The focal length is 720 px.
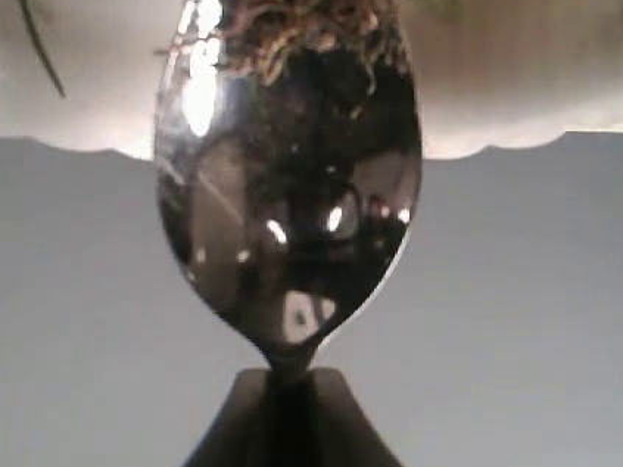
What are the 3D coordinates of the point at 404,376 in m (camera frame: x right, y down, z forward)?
(0.082, 0.126, 0.646)

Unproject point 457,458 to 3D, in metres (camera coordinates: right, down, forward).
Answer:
(0.125, 0.194, 0.633)

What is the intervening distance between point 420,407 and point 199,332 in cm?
20.7

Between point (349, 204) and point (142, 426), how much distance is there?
0.583 metres

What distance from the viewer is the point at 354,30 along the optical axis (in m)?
0.103

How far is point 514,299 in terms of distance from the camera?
2.150 feet

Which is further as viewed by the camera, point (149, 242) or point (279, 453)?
point (149, 242)

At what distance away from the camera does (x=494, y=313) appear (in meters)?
0.654

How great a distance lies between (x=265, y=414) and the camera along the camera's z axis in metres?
0.099

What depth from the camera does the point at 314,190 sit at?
10.5 centimetres

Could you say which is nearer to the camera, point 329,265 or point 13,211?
point 329,265

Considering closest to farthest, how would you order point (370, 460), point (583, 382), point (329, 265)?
point (370, 460) < point (329, 265) < point (583, 382)

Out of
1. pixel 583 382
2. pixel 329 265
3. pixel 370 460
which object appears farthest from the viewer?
pixel 583 382

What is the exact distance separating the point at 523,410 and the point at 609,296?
12.5 centimetres

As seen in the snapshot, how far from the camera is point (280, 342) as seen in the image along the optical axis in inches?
4.36

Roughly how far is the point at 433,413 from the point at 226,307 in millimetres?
563

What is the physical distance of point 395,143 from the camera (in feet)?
0.353

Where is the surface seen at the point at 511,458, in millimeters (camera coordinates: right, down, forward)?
(171, 193, 633)

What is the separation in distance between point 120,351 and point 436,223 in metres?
0.310

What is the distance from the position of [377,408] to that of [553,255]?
208mm

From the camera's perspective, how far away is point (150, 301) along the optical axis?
0.657 m

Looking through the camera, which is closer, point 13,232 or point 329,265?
point 329,265

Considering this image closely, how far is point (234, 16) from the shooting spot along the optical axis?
10.1 cm
